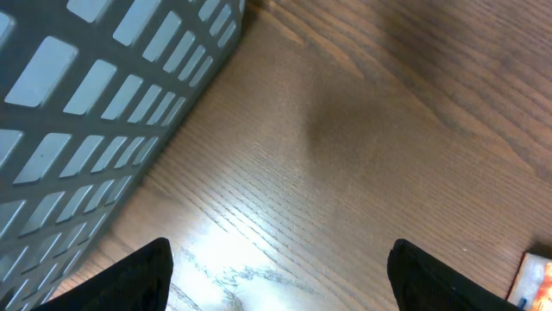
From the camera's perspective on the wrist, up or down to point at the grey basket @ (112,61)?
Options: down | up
up
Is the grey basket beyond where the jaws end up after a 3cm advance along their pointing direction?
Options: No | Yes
Yes
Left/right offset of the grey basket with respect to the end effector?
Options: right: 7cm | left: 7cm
left: 7cm
